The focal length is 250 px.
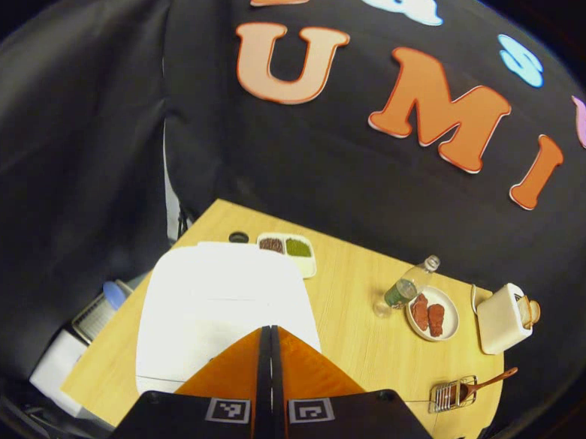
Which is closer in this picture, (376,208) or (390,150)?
(390,150)

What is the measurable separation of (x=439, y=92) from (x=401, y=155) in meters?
0.24

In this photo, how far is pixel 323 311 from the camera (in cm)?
53.0

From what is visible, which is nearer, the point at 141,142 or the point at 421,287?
the point at 421,287

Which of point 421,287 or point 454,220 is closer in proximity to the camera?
point 421,287

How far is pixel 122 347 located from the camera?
317 millimetres

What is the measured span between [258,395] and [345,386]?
1.41 inches

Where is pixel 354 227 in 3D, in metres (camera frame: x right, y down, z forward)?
(0.210, 0.027, 0.804)

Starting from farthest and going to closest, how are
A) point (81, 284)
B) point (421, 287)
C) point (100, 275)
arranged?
point (100, 275) → point (81, 284) → point (421, 287)

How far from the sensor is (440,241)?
2.341ft

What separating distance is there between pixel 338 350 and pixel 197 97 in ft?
3.09

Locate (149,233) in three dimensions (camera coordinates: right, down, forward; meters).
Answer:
(-0.678, 0.069, 0.989)

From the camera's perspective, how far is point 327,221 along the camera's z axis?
828 millimetres

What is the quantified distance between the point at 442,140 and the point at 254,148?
0.58 m

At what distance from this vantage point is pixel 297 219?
0.87m

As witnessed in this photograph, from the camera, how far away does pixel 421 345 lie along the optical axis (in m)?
0.48

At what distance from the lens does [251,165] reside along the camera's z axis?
0.79m

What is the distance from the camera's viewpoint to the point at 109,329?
33.2 centimetres

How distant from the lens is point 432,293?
622mm

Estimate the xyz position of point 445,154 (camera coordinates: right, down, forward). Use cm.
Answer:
(42.9, -20.7, 54.8)

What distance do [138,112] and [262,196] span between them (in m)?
0.57

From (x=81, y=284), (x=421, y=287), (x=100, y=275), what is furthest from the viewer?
(x=100, y=275)

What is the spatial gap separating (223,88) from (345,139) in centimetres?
42.4
